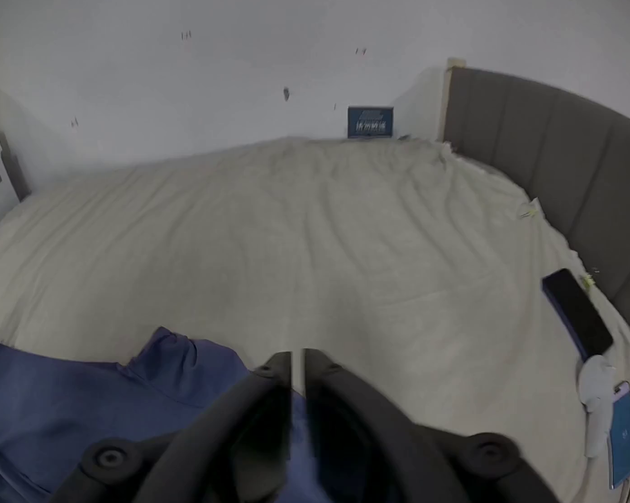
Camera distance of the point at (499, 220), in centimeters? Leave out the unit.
42.4

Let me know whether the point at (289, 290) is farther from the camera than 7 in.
Yep.

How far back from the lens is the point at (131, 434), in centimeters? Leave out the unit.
17.8

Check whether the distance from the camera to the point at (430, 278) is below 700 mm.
Yep.

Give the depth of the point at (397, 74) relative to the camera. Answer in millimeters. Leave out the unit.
768

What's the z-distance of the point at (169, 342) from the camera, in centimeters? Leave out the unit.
24.8

